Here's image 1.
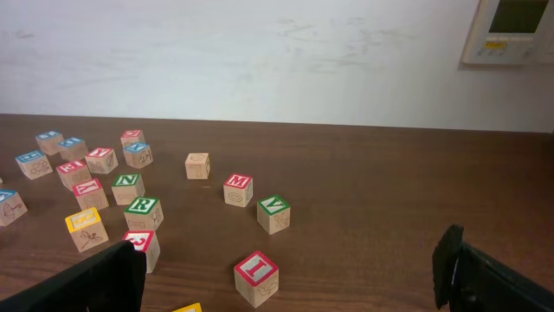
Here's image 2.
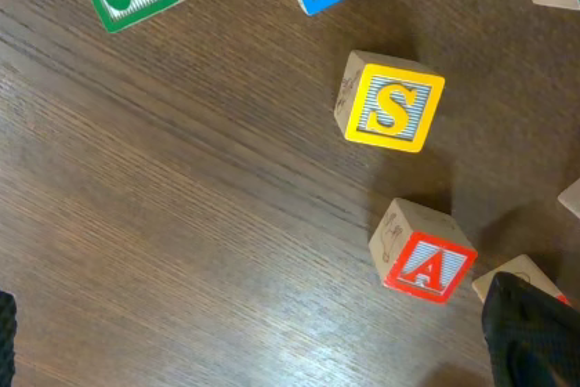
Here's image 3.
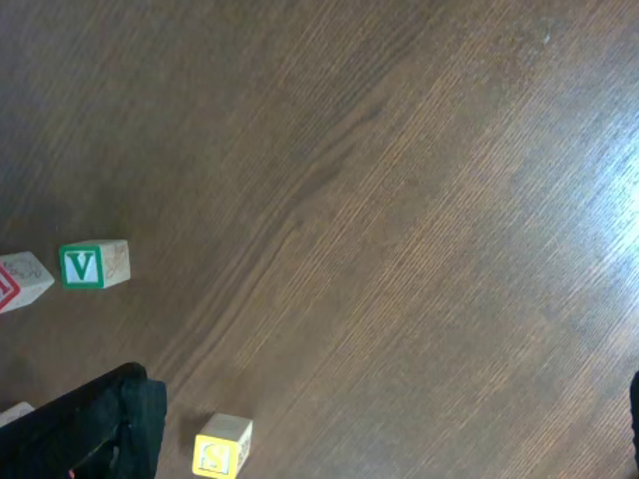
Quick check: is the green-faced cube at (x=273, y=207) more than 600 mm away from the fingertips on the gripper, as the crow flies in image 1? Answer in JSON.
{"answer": false}
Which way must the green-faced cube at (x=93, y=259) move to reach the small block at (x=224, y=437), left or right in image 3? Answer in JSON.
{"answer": "right"}
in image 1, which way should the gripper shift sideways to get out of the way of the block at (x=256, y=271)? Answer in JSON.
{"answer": "right"}
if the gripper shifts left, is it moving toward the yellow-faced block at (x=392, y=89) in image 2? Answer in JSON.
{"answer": false}
